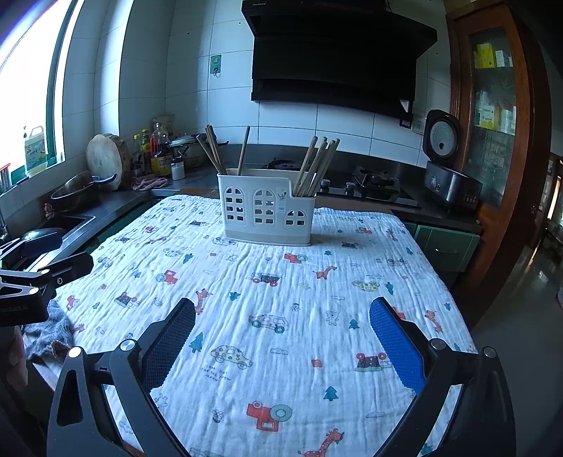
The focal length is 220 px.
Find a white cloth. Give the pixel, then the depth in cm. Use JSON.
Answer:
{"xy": [299, 316], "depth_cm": 29.1}

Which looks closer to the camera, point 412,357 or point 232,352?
point 412,357

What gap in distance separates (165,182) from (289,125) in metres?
0.736

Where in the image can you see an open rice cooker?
(447, 165)

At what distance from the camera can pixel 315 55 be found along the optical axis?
2.619 ft

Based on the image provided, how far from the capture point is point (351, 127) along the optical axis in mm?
1064

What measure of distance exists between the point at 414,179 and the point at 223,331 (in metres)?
1.340

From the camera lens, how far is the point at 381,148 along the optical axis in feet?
3.595

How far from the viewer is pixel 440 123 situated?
800mm

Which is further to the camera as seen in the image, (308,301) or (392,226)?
(392,226)

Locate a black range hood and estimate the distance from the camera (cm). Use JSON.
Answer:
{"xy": [334, 56], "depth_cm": 78.8}

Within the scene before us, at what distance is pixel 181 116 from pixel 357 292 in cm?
141.2

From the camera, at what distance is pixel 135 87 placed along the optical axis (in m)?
0.772

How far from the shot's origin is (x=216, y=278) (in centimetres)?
35.1

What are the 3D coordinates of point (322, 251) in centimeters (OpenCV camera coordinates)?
(8.7, 2.5, 43.8)

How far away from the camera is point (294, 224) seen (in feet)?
1.417

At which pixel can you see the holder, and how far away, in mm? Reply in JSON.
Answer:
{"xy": [266, 214], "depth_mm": 424}

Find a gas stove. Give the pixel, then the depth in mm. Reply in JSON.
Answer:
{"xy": [373, 185], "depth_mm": 917}

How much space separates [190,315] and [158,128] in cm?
112.3

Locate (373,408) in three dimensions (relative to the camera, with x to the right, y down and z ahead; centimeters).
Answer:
(10.3, 18.6, 16.7)

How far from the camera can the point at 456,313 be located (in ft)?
0.904
